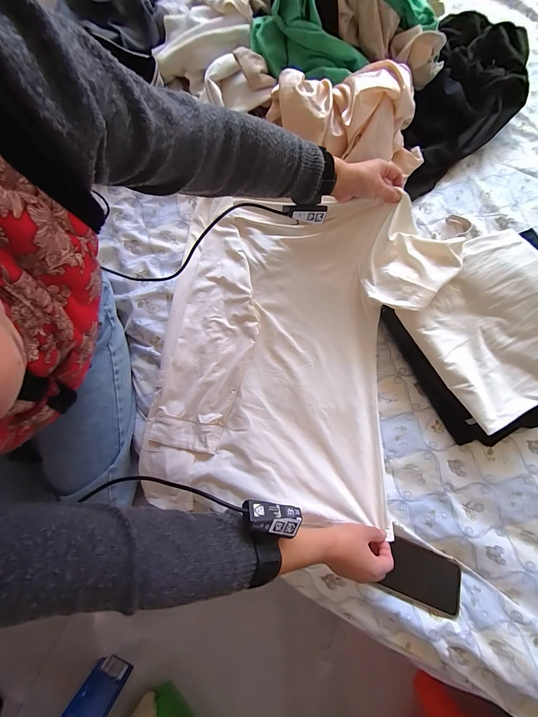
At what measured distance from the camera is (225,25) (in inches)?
23.76

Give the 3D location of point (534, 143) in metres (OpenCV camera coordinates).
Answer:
(0.584, -0.475, 0.646)

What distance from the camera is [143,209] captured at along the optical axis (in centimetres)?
61.1

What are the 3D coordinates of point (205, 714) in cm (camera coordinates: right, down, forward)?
(-22.0, 124.1, 102.1)

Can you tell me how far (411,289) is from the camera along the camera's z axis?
49.2 cm

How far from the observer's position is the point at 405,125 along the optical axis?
592 millimetres

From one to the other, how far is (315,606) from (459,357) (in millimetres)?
1020

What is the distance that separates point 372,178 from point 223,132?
0.27 metres

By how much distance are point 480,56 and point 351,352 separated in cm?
72.1

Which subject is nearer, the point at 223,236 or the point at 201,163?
the point at 201,163

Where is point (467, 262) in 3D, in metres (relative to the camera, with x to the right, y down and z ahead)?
(0.341, -0.164, 0.503)

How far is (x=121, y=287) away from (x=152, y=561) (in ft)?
1.60

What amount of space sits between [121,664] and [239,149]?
148.5cm

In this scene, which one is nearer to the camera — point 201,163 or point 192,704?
point 201,163

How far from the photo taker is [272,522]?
13.52 inches

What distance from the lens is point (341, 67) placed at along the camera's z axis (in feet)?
1.81

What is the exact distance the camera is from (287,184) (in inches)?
16.11

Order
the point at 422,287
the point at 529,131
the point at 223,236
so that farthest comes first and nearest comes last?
the point at 529,131, the point at 223,236, the point at 422,287

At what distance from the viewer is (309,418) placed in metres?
0.54

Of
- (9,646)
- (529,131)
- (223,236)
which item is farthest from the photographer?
(9,646)

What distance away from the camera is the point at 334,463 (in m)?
0.52

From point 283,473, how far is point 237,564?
0.20 metres

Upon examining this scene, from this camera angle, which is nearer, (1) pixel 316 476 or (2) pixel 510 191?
(1) pixel 316 476
